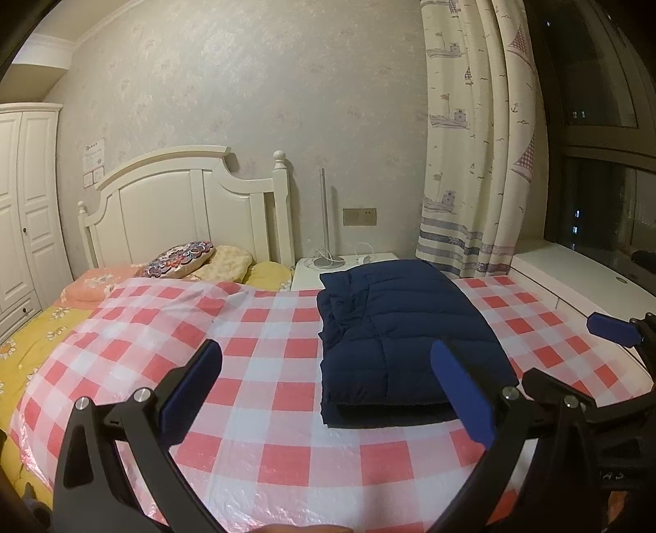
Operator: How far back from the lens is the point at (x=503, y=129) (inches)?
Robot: Its depth is about 19.3 inches.
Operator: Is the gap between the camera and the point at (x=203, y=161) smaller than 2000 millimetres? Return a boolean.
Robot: True
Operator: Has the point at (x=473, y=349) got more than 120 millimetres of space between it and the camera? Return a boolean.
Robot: True
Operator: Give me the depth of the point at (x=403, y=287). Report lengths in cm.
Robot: Maybe 37.0 centimetres.
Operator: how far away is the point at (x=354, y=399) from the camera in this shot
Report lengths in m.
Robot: The camera is 0.229 metres from the point at (x=354, y=399).
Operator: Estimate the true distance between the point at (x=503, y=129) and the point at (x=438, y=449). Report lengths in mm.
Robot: They're about 738 millimetres apart.
